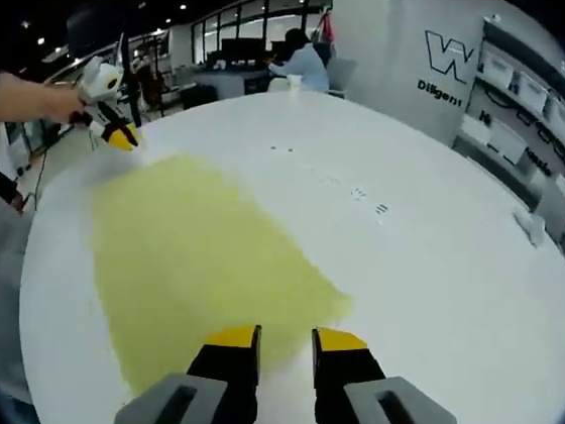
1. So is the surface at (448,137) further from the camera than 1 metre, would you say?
Yes.
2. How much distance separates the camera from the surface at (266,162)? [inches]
I'd say 14.2 inches.
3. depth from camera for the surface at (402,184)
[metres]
0.342 metres, roughly.
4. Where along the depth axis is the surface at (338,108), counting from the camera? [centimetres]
Its depth is about 68.7 centimetres.
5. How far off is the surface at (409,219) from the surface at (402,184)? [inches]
They're about 3.8 inches apart.
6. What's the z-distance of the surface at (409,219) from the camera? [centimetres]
27.4 centimetres, roughly.
